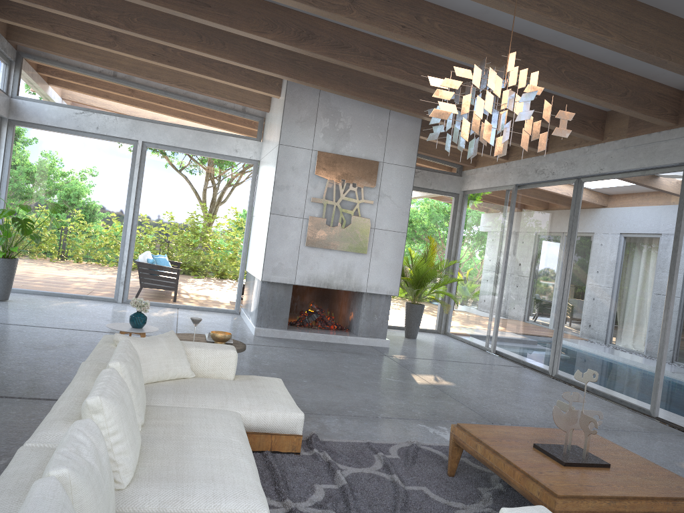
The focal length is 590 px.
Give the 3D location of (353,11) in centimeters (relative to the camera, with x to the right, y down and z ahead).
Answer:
(11, -222, 536)

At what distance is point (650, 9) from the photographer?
15.7 feet

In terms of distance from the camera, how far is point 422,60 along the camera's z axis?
6.79 metres

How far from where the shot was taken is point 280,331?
8334 mm

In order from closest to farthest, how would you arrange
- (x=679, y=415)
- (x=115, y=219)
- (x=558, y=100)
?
1. (x=679, y=415)
2. (x=558, y=100)
3. (x=115, y=219)

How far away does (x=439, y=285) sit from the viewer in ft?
32.8

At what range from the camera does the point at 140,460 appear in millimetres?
2619

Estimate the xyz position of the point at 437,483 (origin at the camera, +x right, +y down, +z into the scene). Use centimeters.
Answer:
(59, 139, 364)

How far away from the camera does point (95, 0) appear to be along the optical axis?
6.95 metres

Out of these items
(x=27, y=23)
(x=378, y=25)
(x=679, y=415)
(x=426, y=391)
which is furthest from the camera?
(x=27, y=23)

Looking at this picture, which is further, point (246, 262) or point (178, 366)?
point (246, 262)

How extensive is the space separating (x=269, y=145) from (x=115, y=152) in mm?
2621

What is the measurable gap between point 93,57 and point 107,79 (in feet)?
1.97

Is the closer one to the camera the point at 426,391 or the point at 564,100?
the point at 426,391

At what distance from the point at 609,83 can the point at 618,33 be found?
1470 millimetres

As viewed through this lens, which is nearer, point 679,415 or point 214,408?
point 214,408

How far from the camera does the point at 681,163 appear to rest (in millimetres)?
6330

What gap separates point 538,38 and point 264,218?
14.7 feet

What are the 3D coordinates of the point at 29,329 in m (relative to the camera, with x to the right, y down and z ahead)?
(-3.51, 0.82, 6.65)

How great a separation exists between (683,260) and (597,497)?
10.1 m

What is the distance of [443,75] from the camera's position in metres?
6.87

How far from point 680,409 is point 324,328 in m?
4.80

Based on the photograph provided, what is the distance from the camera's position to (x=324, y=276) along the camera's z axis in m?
8.46
